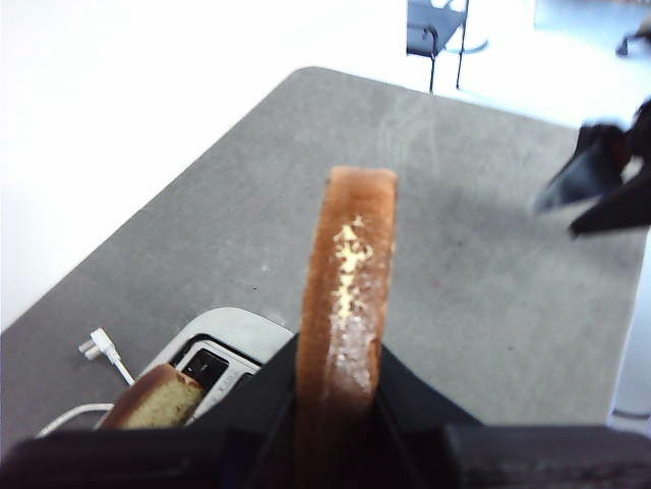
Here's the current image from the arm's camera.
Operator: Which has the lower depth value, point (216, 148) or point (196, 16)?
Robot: Point (196, 16), I think.
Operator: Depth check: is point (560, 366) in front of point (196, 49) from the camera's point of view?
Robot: Yes
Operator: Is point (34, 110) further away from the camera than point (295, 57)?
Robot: No
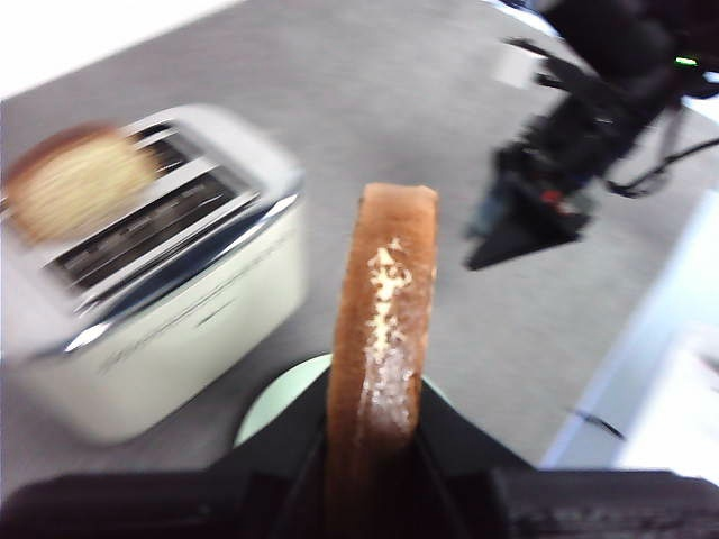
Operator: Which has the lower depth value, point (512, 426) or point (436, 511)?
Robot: Point (436, 511), I think.
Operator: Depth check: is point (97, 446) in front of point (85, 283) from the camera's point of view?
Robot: No
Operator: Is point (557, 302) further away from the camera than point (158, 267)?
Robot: Yes
